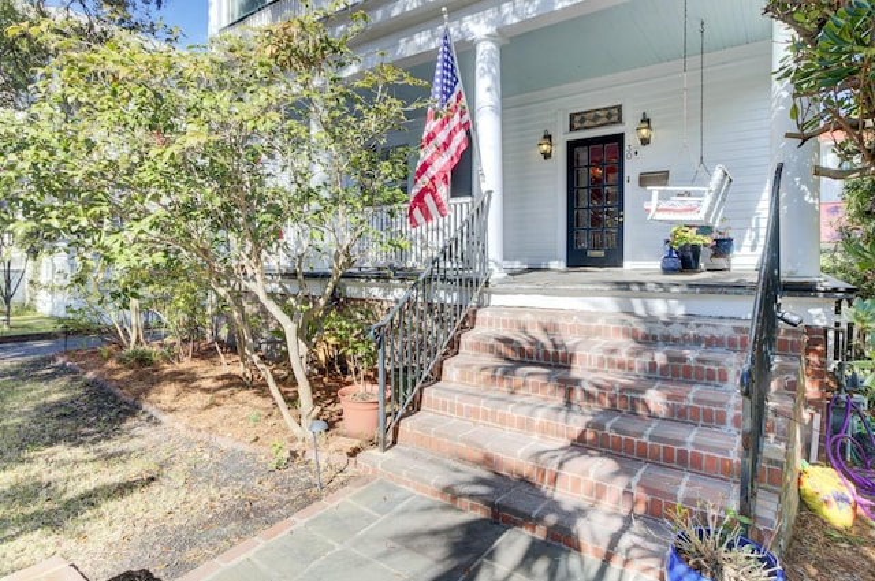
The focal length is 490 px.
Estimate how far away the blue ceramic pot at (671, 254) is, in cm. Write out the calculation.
Opposite edges: (668, 239), (669, 273)
Physical size ≈ 39.0 cm
Size in the image = sqrt((669 - 668)^2 + (273 - 239)^2) = 34 px
Distance from the camera = focal length * physical size / size in the image = 490 * 39.0 / 34 = 562.1 cm
